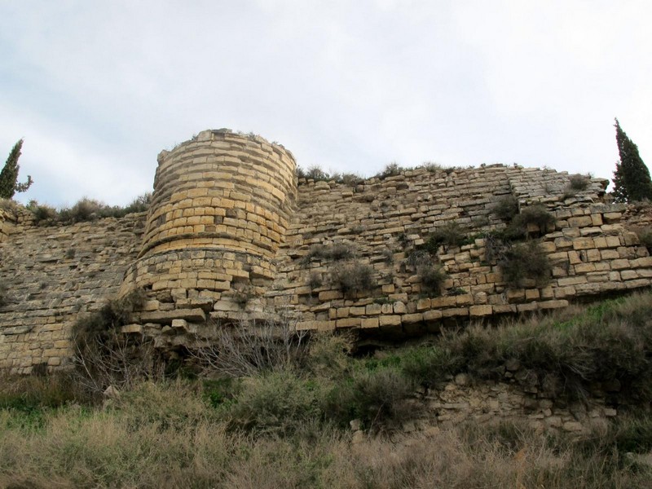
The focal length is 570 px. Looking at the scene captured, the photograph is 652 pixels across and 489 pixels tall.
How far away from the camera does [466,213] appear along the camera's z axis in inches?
416

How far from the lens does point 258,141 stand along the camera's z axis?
38.2 feet

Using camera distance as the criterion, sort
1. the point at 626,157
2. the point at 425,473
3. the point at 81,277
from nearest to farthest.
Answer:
1. the point at 425,473
2. the point at 81,277
3. the point at 626,157

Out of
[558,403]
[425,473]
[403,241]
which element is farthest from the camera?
[403,241]

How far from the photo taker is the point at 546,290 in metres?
8.30

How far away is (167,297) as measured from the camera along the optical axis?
9.10m

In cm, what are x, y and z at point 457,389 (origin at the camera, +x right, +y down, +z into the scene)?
(153, 168, 660)

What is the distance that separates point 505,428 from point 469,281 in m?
3.27

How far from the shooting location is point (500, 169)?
11.4m

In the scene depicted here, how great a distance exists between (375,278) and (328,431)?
3.56 meters

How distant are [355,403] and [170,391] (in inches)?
98.3

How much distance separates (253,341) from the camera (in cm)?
866

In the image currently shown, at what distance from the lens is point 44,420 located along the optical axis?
298 inches

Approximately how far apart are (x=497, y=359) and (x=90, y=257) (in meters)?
9.41

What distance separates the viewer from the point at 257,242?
34.0ft

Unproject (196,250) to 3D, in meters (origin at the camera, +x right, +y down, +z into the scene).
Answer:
(-2.21, 0.10, 9.64)

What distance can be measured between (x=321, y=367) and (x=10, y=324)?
700cm

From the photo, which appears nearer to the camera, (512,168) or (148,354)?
(148,354)

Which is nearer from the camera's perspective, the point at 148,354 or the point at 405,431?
the point at 405,431

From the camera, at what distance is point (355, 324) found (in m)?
8.69

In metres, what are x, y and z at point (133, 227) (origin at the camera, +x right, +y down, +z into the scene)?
(-4.46, -0.39, 13.12)

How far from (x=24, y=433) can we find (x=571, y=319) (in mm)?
6934
